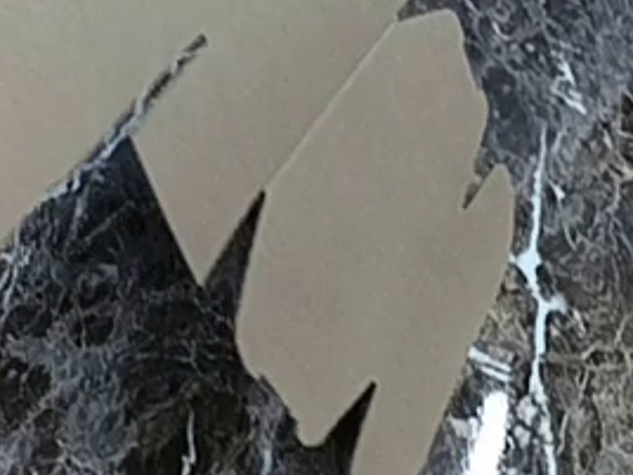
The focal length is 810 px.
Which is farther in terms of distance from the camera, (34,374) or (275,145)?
(34,374)

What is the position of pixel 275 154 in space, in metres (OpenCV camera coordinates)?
(-0.013, -0.026, 0.258)

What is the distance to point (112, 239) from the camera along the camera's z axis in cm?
36.2

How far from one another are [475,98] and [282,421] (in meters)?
0.175

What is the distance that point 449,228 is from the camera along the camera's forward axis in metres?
0.369

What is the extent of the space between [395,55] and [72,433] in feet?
0.659

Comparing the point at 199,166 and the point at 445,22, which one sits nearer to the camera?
the point at 199,166

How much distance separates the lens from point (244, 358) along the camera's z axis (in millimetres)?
247

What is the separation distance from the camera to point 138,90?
196 millimetres

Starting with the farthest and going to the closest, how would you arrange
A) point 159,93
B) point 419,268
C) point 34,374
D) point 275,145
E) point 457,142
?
point 457,142, point 419,268, point 34,374, point 275,145, point 159,93

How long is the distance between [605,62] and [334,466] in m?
0.349

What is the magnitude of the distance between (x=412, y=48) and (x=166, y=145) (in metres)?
0.150

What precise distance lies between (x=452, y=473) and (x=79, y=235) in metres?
0.198

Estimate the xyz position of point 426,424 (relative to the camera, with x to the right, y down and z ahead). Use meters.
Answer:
(0.047, 0.083, 0.351)

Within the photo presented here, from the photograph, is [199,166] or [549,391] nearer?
[199,166]

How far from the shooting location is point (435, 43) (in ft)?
1.118

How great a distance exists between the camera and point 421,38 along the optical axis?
33.1cm

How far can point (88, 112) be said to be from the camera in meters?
0.184

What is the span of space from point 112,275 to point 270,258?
12.3cm

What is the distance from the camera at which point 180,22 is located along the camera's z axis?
20.4 cm

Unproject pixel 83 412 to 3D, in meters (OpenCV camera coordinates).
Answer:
(-0.096, 0.073, 0.320)

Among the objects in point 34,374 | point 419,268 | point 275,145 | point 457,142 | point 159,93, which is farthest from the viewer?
point 457,142

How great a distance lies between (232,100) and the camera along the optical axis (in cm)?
23.1
